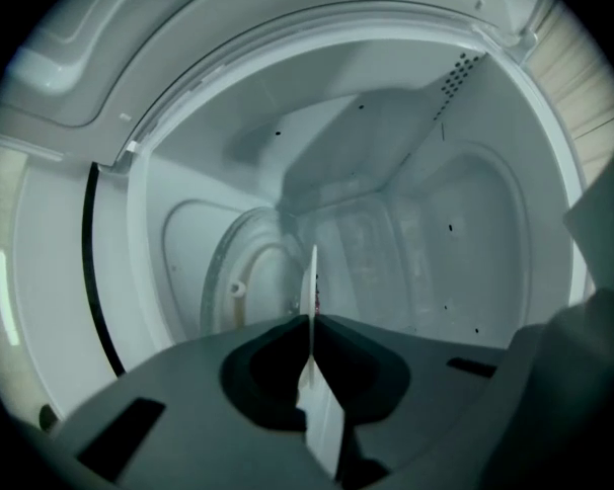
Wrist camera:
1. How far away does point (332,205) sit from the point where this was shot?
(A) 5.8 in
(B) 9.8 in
B
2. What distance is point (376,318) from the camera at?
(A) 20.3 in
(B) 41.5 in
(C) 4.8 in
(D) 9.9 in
D
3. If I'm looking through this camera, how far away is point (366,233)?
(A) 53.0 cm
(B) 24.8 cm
B
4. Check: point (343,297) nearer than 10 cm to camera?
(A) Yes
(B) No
B
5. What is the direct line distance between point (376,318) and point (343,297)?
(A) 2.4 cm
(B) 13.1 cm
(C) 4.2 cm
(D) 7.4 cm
D
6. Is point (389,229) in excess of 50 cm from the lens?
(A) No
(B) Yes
A
